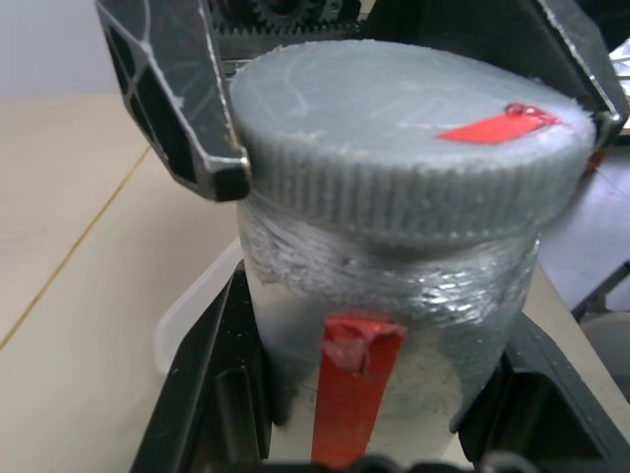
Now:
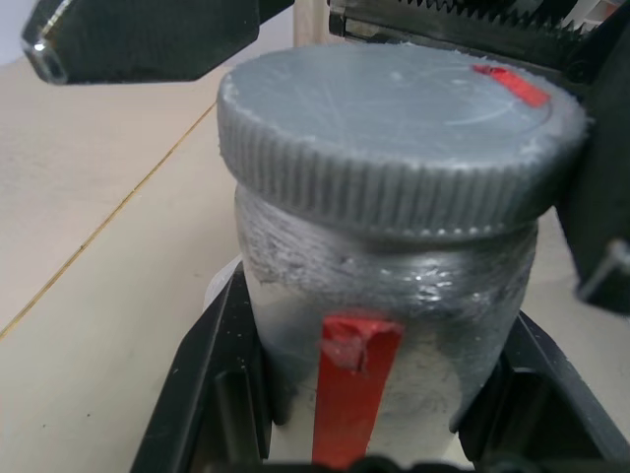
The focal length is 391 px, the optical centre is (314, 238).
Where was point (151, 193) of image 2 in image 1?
[103, 233]
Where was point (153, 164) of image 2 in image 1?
[103, 201]
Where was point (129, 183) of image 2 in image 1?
[80, 225]
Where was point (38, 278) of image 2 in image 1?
out of view
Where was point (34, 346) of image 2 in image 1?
out of view
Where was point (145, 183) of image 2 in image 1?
[96, 223]
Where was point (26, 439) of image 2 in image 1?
out of view
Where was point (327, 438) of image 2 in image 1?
on the gripper
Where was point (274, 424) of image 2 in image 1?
on the gripper
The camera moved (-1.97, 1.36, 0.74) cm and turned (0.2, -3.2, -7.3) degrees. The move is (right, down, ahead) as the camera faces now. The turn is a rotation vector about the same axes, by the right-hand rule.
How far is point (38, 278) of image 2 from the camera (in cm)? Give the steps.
In image 1: out of view, so can't triangulate
Depth by eye ≈ 25.8 cm
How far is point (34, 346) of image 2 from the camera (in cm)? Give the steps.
In image 1: out of view, so can't triangulate
Depth by eye ≈ 21.8 cm
